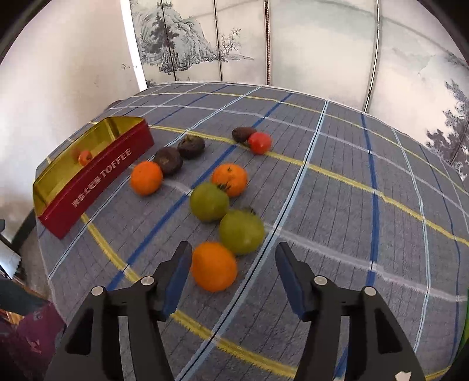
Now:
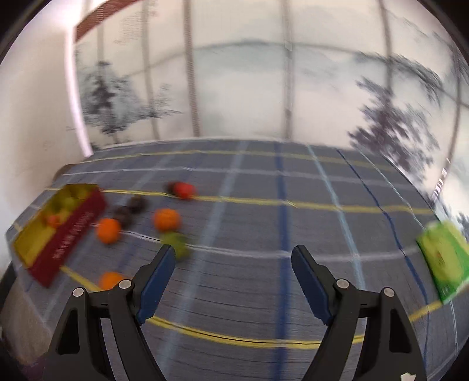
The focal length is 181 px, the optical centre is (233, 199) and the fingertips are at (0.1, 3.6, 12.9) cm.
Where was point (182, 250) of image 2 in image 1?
[242, 226]
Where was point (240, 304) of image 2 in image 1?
[306, 325]
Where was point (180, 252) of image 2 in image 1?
[239, 229]
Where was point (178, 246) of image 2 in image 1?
[237, 220]
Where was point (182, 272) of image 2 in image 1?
[237, 260]
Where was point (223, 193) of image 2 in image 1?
[303, 156]
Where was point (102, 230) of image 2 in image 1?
[139, 176]
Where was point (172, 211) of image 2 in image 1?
[236, 167]
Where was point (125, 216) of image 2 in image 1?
[173, 160]
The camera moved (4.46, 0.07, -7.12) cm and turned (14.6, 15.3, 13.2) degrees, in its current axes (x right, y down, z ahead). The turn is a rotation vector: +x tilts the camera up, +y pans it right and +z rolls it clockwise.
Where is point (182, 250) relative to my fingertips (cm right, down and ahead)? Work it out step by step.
In image 1: (242, 226)
Lens distortion: too large to triangulate
Depth by eye ≈ 20.0 cm
Right of the camera ≈ -6.0 cm
Down from the camera ≈ 6.1 cm
Offset = (right, down, depth) - fingertips = (-6.0, 6.1, 20.0) - (0.1, 3.6, 12.9) = (-6.1, 2.5, 7.1) cm
If I closed now, would that point be between the fingertips? no
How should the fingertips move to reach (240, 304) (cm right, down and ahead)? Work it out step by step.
In image 1: (306, 325)
Lens distortion: too large to triangulate
Depth by eye ≈ 16.4 cm
Right of the camera ≈ 0.7 cm
Down from the camera ≈ 10.9 cm
Offset = (right, down, depth) - fingertips = (0.7, 10.9, 16.4) - (0.1, 3.6, 12.9) = (0.6, 7.3, 3.5) cm
If I closed now, would that point be between the fingertips? no
